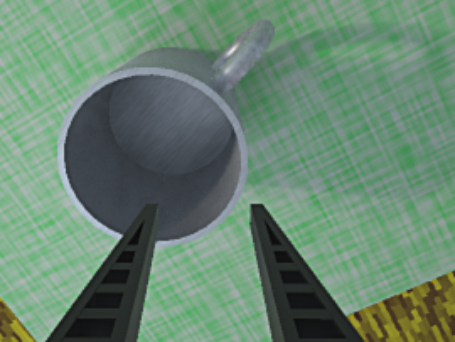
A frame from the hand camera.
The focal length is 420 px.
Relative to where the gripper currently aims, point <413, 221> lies 14 cm to the right and 9 cm down.
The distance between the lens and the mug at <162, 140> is 26 cm.
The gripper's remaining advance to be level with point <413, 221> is 15 cm.
